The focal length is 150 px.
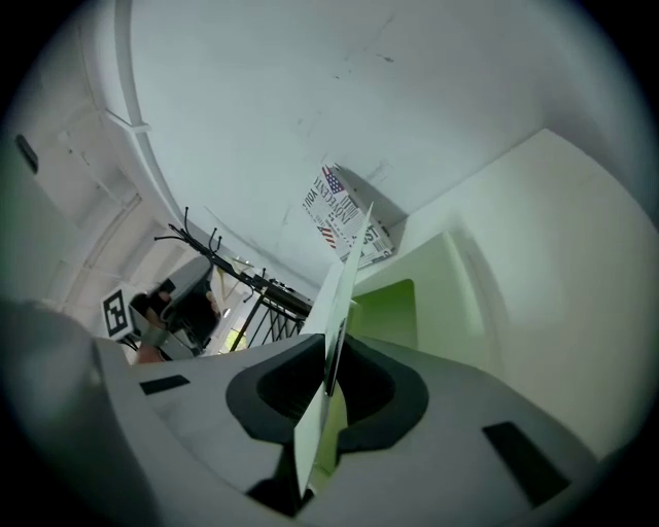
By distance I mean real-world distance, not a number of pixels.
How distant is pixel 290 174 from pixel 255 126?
167 millimetres

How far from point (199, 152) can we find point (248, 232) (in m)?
0.495

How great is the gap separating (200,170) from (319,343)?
88.3 centimetres

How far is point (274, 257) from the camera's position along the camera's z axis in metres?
1.002

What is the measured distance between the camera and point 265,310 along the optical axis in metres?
2.531

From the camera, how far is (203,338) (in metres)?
0.185

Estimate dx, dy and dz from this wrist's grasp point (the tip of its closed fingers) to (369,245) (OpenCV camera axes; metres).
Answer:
(0.099, -0.082, 0.251)

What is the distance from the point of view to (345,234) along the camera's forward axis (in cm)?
39.4

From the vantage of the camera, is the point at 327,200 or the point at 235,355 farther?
the point at 327,200

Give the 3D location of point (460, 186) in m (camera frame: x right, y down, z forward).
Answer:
(0.258, -0.140, 0.237)

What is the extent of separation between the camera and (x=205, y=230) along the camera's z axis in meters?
1.225

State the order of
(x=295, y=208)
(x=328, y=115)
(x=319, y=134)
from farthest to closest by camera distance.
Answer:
(x=295, y=208) > (x=319, y=134) > (x=328, y=115)

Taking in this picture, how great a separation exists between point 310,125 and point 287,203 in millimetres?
281

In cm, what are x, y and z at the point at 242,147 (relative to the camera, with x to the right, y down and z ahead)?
(-27.0, -34.2, 38.6)

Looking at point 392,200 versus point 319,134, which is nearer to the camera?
point 319,134

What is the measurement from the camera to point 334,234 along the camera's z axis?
0.430m

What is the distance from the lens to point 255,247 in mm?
1004

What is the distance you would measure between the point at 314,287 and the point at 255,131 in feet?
3.296

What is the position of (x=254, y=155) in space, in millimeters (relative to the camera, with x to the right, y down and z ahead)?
(-228, -311, 399)

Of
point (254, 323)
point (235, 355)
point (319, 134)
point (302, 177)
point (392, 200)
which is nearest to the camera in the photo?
point (235, 355)

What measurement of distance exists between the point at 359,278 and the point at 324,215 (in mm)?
195

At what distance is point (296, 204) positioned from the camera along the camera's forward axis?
0.508 metres

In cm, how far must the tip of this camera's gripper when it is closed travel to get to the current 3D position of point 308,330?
51.6

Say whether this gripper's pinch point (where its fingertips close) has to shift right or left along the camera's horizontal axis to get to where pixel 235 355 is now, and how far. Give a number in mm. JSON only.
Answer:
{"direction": "left", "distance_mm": 41}

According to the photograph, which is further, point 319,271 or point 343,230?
point 319,271

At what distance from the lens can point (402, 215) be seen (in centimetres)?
37.0

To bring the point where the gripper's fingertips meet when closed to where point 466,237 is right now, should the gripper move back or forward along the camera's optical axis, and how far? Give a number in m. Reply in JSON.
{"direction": "forward", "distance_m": 0.081}
